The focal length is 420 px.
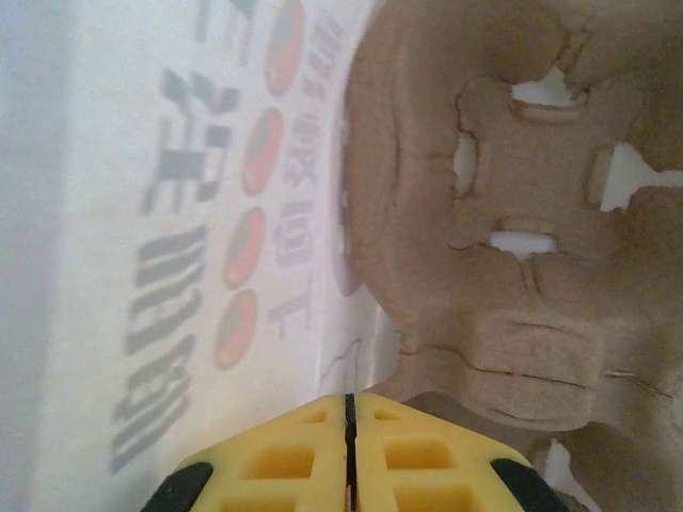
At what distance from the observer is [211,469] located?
0.200 feet

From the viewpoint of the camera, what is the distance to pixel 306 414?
0.264 feet

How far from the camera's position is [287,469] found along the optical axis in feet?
0.234

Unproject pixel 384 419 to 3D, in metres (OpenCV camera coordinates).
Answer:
(0.008, 0.031, 0.078)

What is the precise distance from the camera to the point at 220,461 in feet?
0.208

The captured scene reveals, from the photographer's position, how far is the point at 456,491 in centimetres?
5.8

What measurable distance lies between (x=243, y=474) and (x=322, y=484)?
13 millimetres

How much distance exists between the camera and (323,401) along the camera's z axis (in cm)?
8.5

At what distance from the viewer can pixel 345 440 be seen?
0.229 ft

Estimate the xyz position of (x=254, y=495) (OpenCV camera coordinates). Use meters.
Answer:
(-0.013, 0.034, 0.058)

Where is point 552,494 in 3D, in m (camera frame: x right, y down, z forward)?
(0.027, 0.031, 0.054)

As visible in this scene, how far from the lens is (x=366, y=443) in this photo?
68 millimetres

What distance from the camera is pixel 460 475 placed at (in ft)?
0.193
